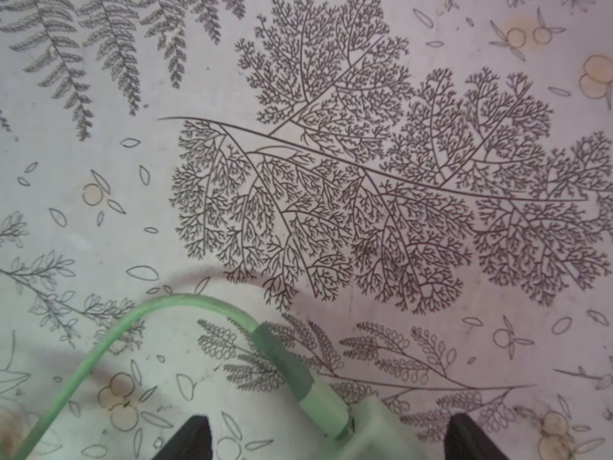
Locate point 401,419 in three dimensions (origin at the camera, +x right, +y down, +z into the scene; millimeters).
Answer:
(32, 59, 113)

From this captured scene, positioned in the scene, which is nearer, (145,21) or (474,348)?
(474,348)

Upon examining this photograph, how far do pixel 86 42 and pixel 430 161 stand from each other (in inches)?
5.17

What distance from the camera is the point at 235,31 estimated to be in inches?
5.14

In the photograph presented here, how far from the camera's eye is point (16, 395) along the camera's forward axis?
0.126 meters

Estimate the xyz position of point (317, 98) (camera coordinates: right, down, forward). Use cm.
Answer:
(0.4, -4.3, 12.6)

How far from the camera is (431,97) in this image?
12.2 cm

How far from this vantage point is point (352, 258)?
0.119 metres

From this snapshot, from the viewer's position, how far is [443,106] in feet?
0.398

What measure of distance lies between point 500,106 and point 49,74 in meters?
0.163

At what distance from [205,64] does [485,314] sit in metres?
0.128

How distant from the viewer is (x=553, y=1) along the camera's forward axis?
12.1 cm

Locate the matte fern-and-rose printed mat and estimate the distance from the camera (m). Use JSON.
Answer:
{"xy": [374, 69], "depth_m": 0.125}

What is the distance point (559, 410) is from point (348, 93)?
12.2 cm

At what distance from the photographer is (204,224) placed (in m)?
0.125

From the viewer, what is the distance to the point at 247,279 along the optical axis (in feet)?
0.401
